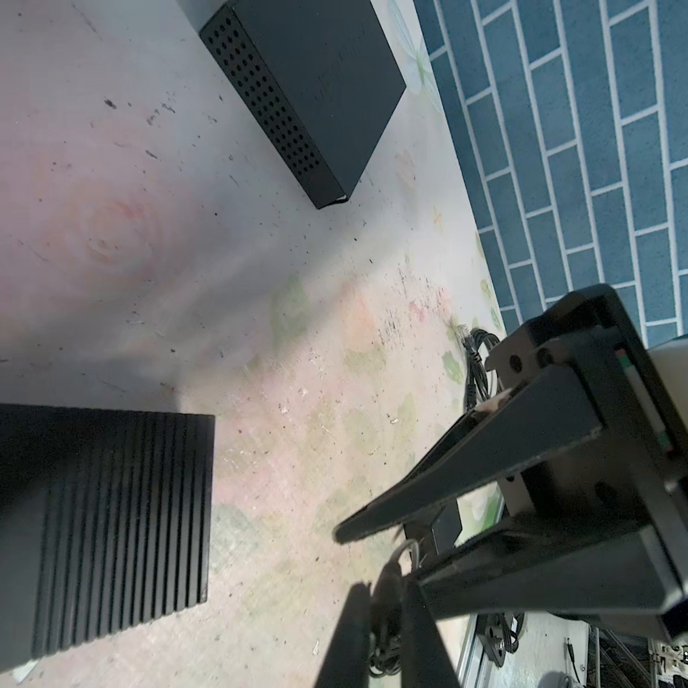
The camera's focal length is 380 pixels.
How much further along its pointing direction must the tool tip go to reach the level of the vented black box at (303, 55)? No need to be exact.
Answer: Around 22 cm to go.
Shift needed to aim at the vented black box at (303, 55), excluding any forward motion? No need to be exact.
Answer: 4 cm to the left and 14 cm up in the gripper's frame.
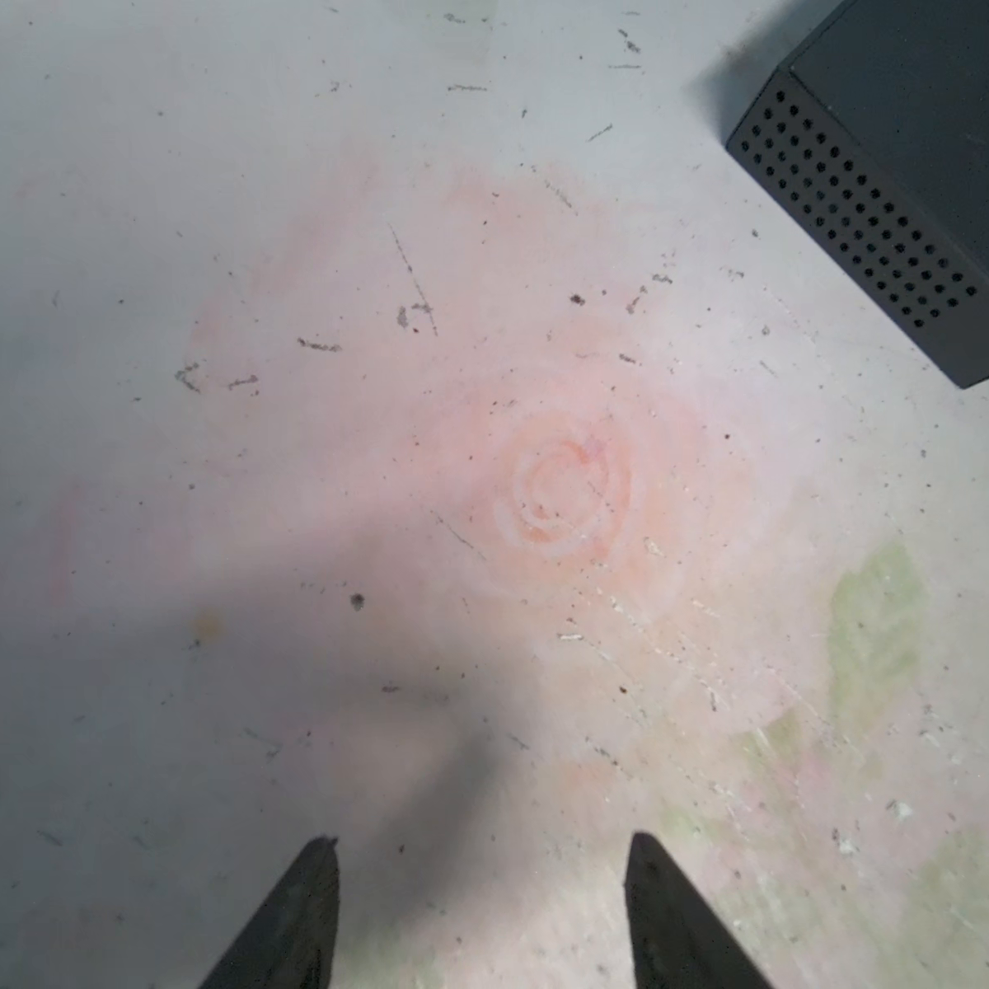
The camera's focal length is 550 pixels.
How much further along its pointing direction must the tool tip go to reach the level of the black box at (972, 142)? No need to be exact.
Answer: Around 12 cm to go.
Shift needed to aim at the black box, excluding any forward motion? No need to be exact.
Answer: 14 cm to the right and 11 cm up in the gripper's frame.
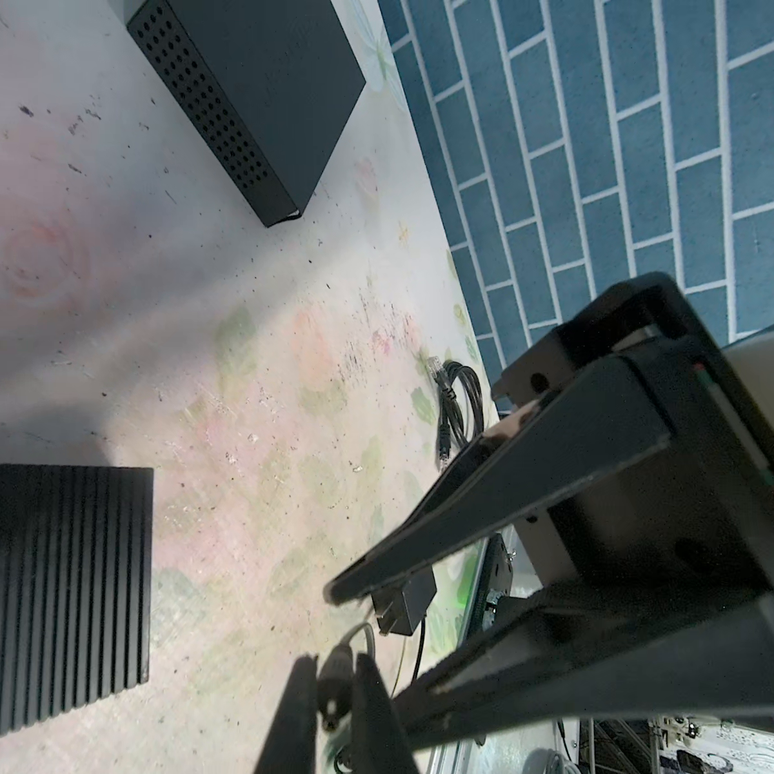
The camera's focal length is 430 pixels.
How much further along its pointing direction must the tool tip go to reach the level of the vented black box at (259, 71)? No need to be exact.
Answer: Around 21 cm to go.
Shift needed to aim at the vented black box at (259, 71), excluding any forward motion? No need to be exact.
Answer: 3 cm to the left and 14 cm up in the gripper's frame.
